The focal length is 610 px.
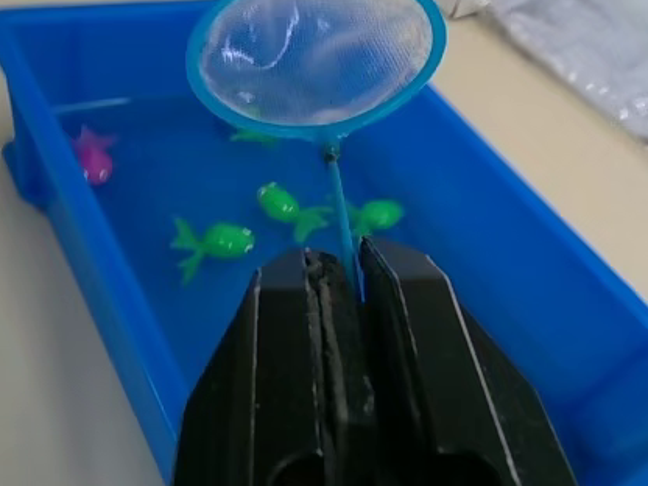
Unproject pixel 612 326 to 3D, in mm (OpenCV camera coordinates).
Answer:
(117, 34, 247)

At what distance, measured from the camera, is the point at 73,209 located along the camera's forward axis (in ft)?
0.71

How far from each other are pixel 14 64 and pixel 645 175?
430 millimetres

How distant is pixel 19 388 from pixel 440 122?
0.746 ft

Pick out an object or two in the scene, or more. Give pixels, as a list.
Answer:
- light-blue round hoop net (315,42)

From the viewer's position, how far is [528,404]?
0.06 metres

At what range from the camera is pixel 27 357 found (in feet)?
0.78

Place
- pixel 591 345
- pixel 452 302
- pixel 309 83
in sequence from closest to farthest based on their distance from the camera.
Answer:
pixel 452 302, pixel 309 83, pixel 591 345

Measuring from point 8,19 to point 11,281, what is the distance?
0.12 meters

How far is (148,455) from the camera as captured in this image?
0.730 ft

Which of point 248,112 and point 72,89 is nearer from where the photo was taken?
point 248,112

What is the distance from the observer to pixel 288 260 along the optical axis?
0.09 meters

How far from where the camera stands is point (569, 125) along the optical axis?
18.92 inches

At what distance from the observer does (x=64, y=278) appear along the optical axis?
0.26 m

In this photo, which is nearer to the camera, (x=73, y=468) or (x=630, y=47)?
(x=73, y=468)

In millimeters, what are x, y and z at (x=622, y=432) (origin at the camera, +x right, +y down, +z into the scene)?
(120, 76, 246)

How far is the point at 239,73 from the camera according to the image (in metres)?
0.18

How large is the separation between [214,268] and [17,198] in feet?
0.33
